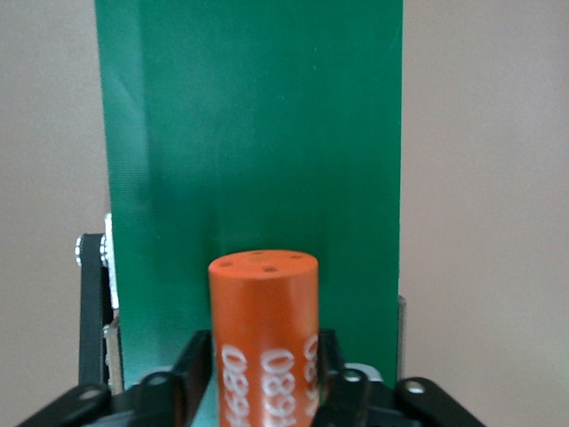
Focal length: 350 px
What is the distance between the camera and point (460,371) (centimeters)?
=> 29.4
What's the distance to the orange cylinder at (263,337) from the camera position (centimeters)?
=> 12.1
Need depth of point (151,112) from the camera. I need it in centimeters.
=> 15.9
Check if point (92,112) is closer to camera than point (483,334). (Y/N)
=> Y
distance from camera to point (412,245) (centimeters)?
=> 27.2
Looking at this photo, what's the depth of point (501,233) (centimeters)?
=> 28.7
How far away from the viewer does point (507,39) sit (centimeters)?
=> 26.9
